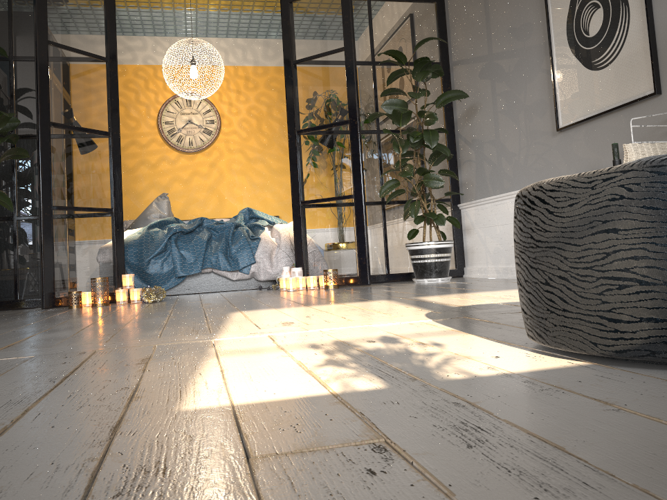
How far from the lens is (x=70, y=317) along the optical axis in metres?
3.13

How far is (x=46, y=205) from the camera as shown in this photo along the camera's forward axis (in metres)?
3.93

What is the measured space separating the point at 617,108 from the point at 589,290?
2.41 meters

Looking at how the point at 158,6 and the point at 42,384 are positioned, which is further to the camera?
the point at 158,6

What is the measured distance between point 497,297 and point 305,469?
221 cm

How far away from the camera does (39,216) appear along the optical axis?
12.8 feet

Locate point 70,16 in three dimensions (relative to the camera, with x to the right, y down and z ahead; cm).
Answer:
(-182, -161, 415)

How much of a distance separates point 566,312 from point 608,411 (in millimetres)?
342

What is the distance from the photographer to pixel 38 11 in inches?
155

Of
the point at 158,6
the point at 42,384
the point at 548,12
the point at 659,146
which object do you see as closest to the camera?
the point at 42,384

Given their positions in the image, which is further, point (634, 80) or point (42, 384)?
point (634, 80)

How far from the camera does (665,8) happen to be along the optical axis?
9.08 feet

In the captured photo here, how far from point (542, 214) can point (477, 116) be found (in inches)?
146

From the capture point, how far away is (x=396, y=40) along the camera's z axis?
4.97 m

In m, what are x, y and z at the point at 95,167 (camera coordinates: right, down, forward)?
(-1.67, -0.58, 4.27)

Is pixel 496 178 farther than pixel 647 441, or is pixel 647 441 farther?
pixel 496 178

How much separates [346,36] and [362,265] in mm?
1689

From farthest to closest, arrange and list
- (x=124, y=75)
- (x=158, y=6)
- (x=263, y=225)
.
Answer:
(x=124, y=75) > (x=158, y=6) > (x=263, y=225)

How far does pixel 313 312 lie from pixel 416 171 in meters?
2.28

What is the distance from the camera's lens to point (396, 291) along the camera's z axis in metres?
3.59

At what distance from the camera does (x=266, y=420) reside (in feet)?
2.76

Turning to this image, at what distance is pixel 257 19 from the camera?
6.78 meters

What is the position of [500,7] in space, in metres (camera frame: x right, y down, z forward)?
(1.17, -1.70, 4.19)
